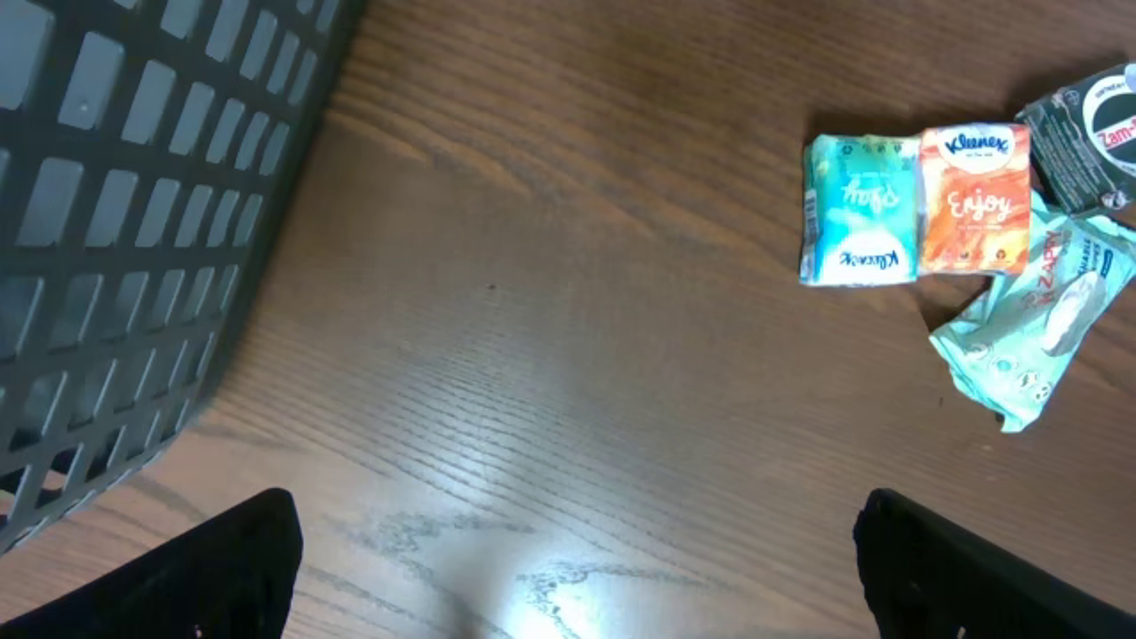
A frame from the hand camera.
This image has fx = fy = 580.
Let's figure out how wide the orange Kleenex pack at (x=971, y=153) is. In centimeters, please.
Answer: 5.2
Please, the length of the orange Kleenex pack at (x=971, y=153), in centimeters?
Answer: 7.3
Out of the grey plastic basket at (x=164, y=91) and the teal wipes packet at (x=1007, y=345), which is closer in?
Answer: grey plastic basket
